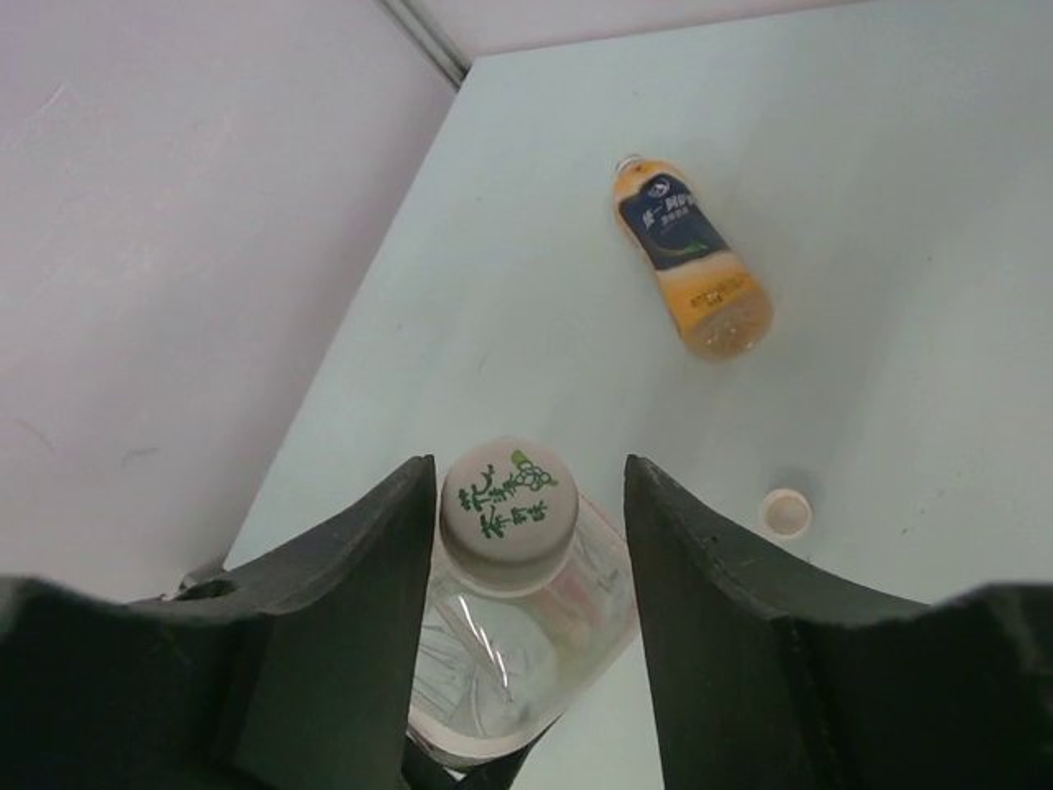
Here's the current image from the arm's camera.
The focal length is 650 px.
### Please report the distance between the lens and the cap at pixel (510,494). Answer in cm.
13.6

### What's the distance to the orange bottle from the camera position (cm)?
44.0

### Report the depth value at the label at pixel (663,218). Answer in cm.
49.5

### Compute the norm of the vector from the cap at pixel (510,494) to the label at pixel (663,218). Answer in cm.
40.6

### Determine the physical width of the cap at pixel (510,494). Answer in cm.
2.9

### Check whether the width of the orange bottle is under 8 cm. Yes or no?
yes

